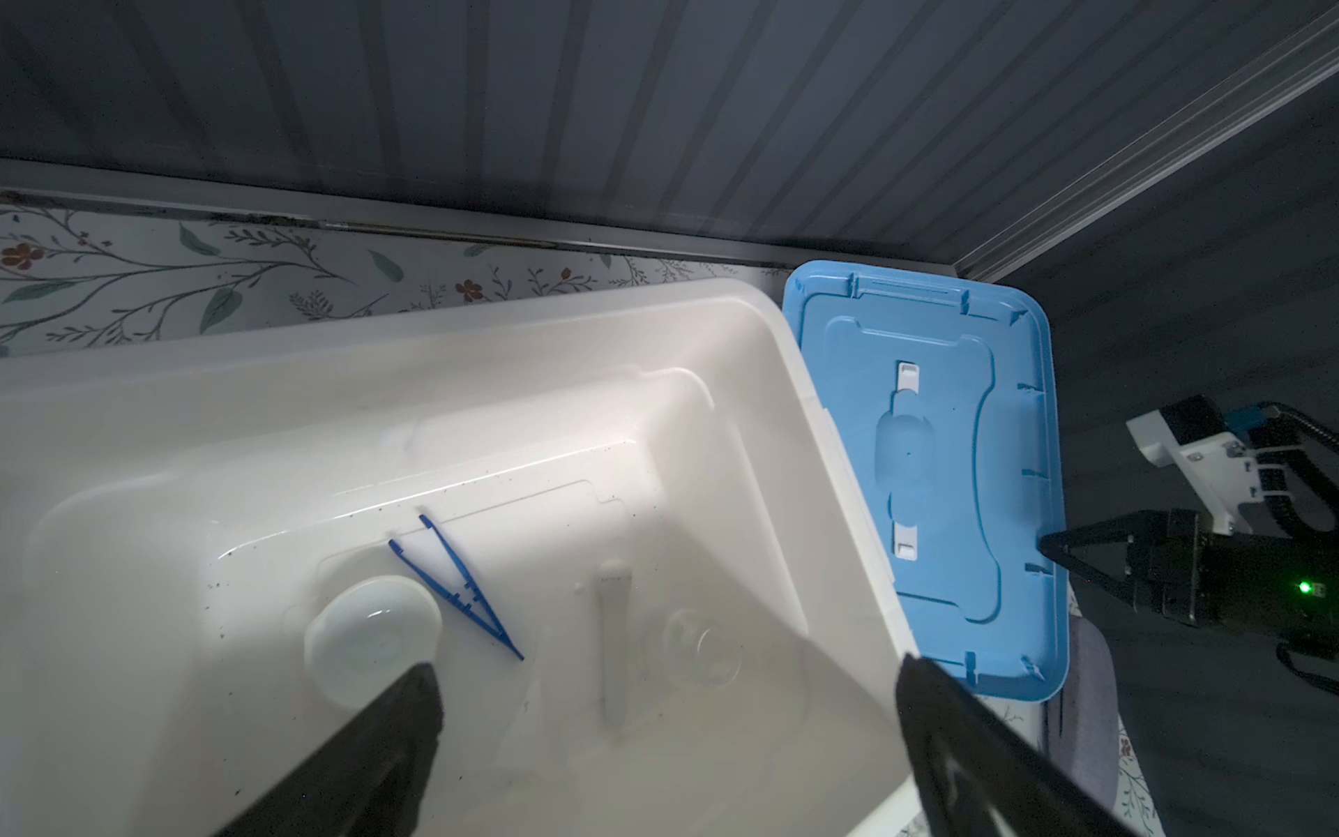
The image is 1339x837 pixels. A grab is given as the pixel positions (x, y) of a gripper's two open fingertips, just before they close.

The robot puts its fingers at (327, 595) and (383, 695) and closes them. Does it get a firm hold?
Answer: Yes

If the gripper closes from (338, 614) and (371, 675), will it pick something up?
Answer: No

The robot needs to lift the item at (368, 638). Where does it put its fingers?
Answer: [[295, 679], [448, 589]]

